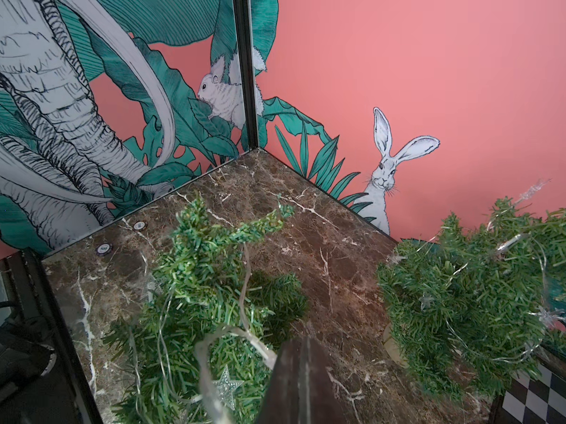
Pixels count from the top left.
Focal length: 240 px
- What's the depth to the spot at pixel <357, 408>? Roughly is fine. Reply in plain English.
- From the lens, the spot at pixel <357, 408> is about 0.42 m away.
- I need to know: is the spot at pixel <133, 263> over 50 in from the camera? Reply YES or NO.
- NO.
